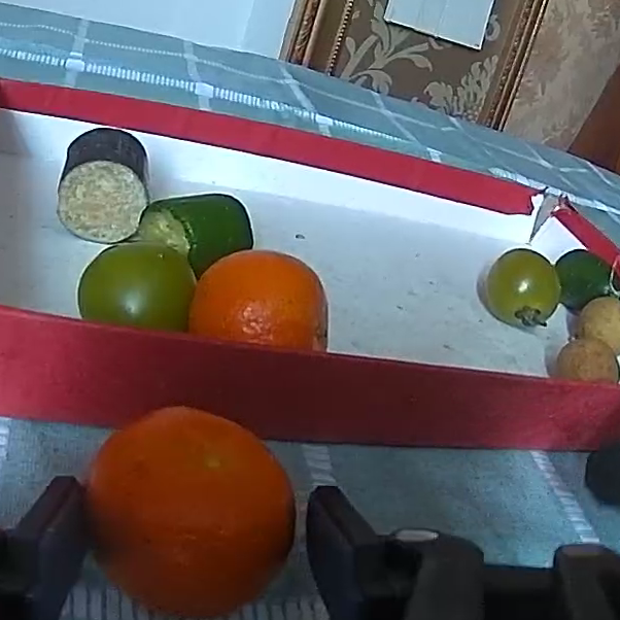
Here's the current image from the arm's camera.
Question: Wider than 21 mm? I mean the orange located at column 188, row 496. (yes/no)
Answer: Yes

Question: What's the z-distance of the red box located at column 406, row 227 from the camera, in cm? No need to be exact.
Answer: It's 38 cm away.

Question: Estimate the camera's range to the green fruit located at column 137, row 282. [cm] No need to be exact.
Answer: Roughly 21 cm from the viewpoint.

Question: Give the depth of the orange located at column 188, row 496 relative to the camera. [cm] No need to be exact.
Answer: It's about 13 cm away.

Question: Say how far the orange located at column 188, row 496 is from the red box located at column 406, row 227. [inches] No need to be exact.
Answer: I get 11 in.

